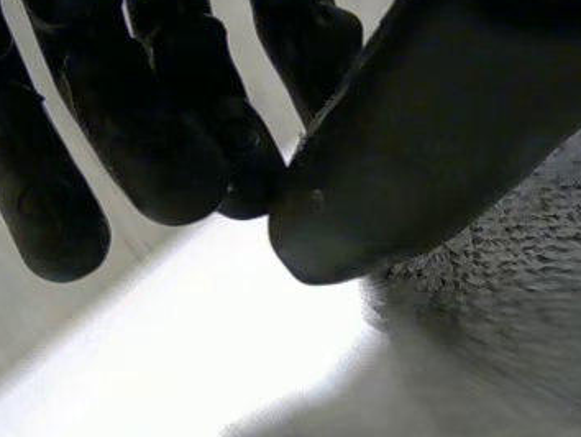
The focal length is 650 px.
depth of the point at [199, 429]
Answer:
37.0 cm
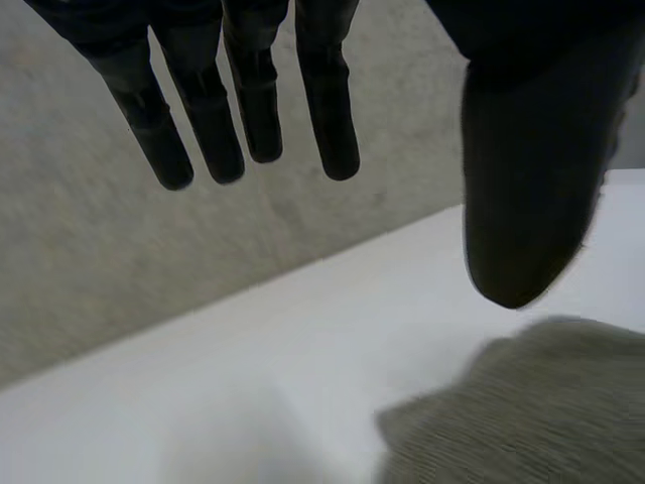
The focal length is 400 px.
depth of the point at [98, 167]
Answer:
54.1 cm
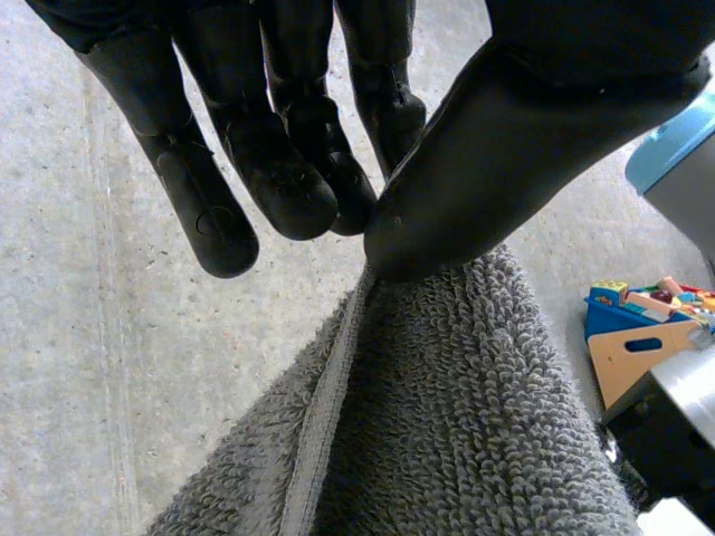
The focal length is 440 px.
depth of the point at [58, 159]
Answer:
60.1 cm
